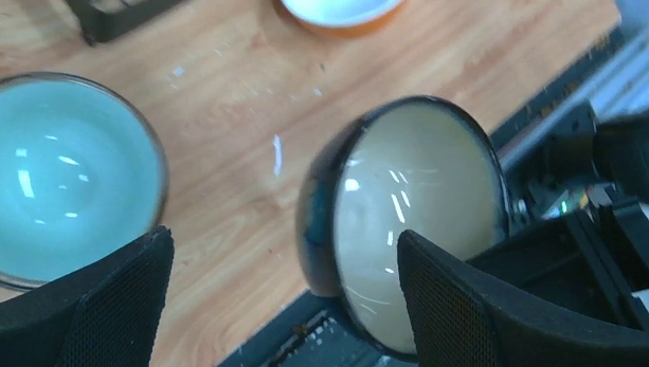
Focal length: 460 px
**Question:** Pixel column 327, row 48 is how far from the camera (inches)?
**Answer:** About 16.8 in.

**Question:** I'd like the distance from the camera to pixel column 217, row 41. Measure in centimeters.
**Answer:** About 37.4 cm.

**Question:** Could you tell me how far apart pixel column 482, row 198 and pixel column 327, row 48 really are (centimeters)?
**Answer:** About 23.3 cm.

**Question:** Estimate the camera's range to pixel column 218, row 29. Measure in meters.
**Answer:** About 0.376 m.

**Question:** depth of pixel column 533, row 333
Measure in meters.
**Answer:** About 0.070 m.

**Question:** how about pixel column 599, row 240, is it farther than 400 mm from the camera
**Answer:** No.

